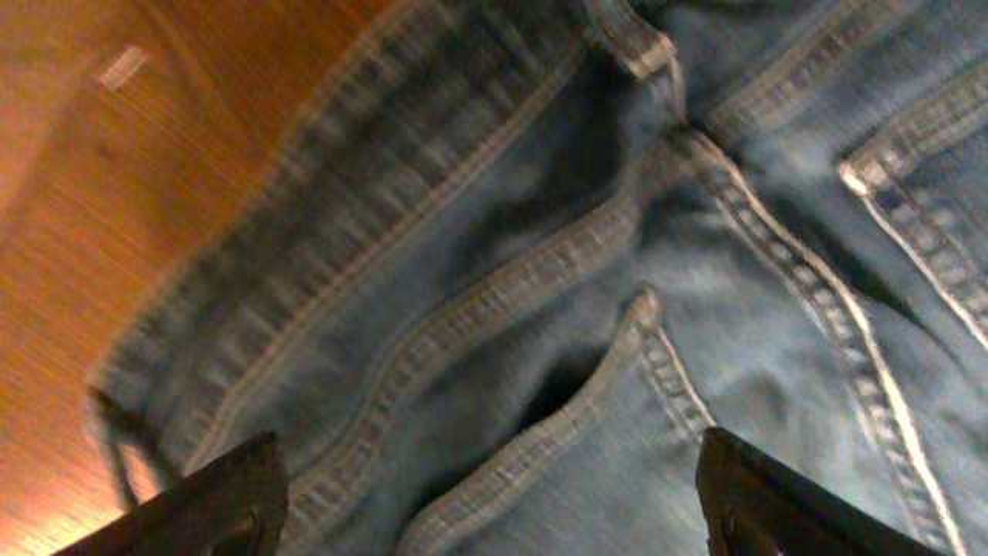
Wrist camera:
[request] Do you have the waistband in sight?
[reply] yes
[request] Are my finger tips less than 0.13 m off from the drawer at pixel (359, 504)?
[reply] The camera can't see the drawer from here.
